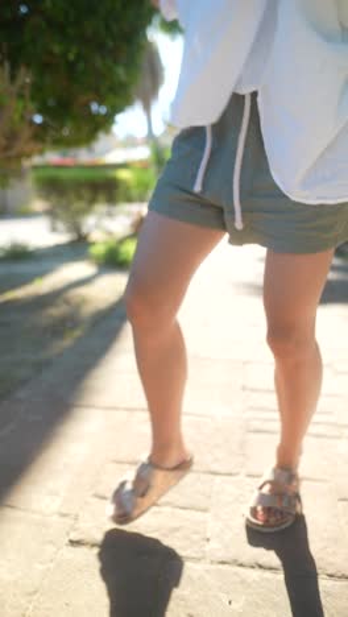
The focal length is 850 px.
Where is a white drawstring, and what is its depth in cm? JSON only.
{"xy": [236, 162], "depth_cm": 164.2}
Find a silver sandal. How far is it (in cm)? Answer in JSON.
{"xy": [144, 489], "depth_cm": 182.9}
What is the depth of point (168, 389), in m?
1.808
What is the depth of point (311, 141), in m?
1.533
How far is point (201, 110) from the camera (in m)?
1.622
